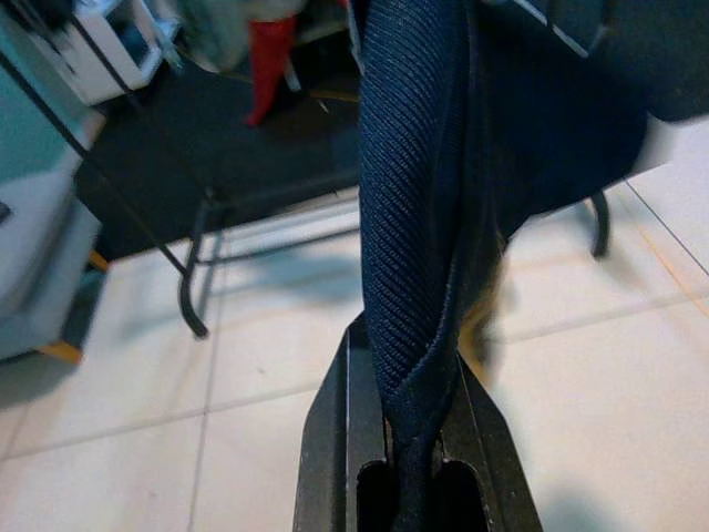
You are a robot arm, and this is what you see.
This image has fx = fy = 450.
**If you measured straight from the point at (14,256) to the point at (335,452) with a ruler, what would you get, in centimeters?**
113.1 cm

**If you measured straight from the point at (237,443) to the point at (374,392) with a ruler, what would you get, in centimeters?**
86.0 cm

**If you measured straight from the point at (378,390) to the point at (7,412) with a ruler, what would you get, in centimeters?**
132.2 cm

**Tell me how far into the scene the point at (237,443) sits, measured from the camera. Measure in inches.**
32.8 in

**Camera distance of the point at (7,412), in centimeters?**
104.6 cm

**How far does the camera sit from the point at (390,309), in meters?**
0.068 m

